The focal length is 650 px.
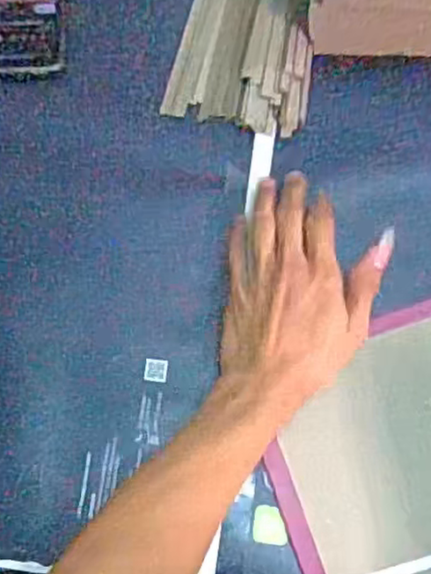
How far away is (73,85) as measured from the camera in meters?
0.551

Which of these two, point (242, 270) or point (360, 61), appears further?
point (360, 61)

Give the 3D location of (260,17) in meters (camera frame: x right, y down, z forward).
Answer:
(0.030, -0.196, 0.552)

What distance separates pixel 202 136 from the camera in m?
0.538

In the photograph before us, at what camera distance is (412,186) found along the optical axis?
535mm

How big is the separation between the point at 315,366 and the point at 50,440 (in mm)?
196

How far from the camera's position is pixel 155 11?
57.2 centimetres

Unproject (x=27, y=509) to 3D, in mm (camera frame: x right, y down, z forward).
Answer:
(-136, 159, 437)

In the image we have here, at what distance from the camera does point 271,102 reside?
537mm

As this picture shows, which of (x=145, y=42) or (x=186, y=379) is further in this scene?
(x=145, y=42)

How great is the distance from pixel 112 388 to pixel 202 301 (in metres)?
0.094

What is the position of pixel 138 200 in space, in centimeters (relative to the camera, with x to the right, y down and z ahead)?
(-6.2, -6.5, 52.9)

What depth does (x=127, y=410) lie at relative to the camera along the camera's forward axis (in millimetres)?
465

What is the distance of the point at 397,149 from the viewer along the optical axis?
542 millimetres

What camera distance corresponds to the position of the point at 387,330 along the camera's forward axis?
0.497 m

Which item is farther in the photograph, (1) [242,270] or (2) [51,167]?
(2) [51,167]

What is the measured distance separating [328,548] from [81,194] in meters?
0.326

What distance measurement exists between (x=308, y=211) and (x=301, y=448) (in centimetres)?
16.6

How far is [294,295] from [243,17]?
0.236 metres

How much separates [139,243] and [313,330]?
158mm

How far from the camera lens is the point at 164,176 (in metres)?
0.534
